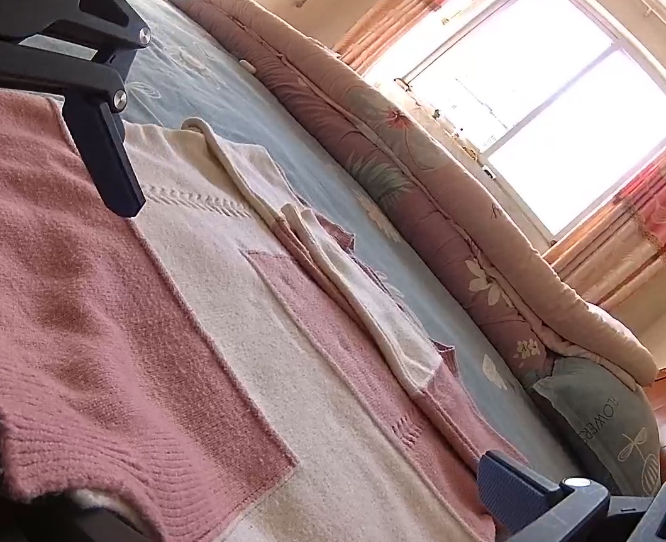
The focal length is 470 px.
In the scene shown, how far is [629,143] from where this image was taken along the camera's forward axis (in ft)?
7.61

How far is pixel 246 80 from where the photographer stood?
101.7cm

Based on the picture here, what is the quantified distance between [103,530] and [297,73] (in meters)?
1.28

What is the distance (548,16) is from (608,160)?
3.313 feet

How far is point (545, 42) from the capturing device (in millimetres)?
2470

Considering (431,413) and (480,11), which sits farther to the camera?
(480,11)

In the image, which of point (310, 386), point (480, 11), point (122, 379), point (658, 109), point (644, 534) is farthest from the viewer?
point (480, 11)

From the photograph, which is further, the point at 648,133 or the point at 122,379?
the point at 648,133

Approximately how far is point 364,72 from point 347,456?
266.1cm

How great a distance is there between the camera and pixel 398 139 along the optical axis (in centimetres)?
110.9

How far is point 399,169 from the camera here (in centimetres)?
111.0

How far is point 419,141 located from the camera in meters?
1.10

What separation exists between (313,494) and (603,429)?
84.9 centimetres

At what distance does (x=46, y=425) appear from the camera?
0.07m

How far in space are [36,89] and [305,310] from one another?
260mm

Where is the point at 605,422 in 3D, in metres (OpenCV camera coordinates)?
(0.561, 0.288, 0.806)

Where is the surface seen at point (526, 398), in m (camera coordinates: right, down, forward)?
(0.391, 0.247, 0.863)

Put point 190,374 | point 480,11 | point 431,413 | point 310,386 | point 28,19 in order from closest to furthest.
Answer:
point 28,19 < point 190,374 < point 310,386 < point 431,413 < point 480,11

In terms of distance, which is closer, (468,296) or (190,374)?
(190,374)

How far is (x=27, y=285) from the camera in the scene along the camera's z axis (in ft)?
0.54

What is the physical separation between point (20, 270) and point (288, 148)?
0.63 meters

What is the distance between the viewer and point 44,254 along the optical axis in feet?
0.60

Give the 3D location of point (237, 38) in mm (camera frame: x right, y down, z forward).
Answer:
(-274, -693, 1245)
